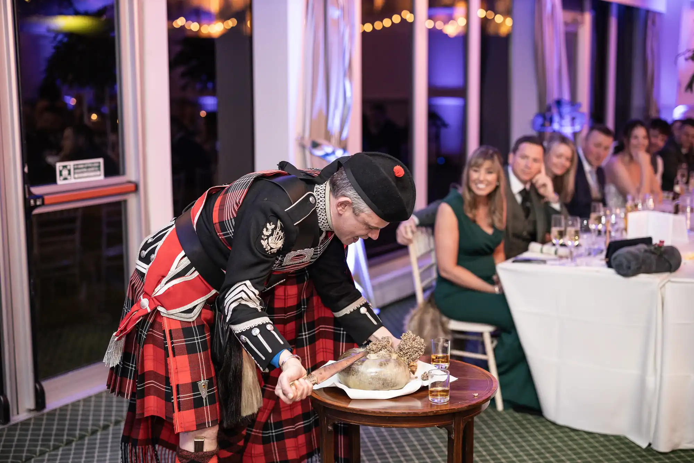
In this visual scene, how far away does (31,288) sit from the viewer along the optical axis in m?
3.38

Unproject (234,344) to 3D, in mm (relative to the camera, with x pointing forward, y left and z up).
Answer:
(2121, 310, -311)

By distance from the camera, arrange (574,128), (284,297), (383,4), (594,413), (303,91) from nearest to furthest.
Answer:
(284,297), (594,413), (303,91), (383,4), (574,128)

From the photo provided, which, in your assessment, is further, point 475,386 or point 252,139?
point 252,139

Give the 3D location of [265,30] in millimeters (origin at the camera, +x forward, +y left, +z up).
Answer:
(4391, 464, 1147)

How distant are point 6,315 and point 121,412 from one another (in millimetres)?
678

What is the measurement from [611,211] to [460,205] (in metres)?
0.95

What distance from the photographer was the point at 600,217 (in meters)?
3.82

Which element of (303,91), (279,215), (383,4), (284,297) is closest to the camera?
(279,215)

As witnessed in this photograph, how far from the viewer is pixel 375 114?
616 cm

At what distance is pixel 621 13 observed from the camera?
998 cm

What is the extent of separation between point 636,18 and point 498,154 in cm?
751

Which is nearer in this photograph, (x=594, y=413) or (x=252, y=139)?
(x=594, y=413)

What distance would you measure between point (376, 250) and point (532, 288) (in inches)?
119

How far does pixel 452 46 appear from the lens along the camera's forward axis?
6.90 m

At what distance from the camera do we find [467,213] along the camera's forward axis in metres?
3.67

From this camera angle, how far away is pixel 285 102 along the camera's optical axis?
173 inches

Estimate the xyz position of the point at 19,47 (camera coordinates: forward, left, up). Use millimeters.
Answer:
(3248, 1379, 774)

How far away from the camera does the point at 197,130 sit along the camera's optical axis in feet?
15.7

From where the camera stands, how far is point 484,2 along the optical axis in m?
7.21

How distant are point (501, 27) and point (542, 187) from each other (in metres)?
3.66

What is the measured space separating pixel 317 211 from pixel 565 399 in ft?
6.12

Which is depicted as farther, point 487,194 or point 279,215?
point 487,194
